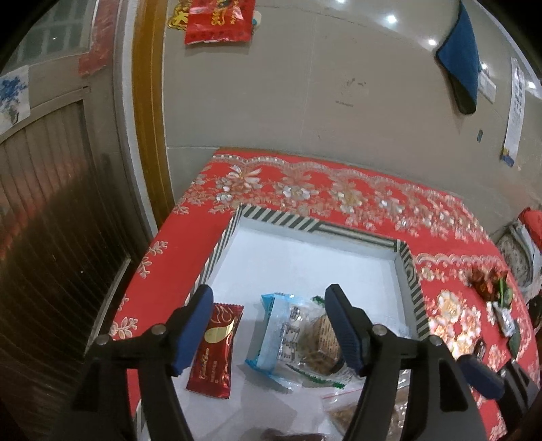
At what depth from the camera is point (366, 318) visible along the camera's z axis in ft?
0.265

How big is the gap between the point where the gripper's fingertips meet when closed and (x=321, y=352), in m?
0.068

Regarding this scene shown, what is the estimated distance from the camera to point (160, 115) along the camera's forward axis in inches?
16.58

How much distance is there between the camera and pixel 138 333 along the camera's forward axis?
0.150m

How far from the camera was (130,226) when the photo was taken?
18.05 inches

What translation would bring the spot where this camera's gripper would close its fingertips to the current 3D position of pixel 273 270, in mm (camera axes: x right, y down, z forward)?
(7, 5, 94)

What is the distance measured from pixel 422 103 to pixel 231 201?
57.9 cm

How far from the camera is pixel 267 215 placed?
0.252 meters

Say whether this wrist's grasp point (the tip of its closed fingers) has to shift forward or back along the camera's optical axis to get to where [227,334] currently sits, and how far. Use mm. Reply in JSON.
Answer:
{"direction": "forward", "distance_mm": 24}

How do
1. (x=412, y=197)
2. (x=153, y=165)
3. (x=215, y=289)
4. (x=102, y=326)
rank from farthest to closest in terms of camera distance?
(x=153, y=165)
(x=412, y=197)
(x=102, y=326)
(x=215, y=289)

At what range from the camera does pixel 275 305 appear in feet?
0.542

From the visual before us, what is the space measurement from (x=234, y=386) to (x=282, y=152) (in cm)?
49.2

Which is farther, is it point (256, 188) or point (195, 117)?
point (195, 117)

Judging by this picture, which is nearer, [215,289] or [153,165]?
[215,289]

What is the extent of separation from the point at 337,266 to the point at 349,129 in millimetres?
399

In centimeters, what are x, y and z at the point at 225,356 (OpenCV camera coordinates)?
(-3.3, 9.6, 14.1)

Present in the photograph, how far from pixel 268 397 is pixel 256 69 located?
56.2cm

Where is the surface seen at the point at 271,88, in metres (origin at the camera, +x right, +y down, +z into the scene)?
(0.008, -0.338, 0.402)

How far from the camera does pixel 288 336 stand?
0.145m

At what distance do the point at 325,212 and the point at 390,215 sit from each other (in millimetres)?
141

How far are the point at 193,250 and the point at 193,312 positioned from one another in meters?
0.160

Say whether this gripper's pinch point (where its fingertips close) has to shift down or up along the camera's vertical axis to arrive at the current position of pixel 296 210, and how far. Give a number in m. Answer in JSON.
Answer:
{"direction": "up", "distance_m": 0.069}

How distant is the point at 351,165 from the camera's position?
51.2 centimetres

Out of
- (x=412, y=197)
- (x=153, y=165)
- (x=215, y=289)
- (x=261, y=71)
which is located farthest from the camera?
(x=153, y=165)

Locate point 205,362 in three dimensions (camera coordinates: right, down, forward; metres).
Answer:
(-0.049, 0.100, 0.135)

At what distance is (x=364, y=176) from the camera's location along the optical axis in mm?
458

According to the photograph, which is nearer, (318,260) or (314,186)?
(318,260)
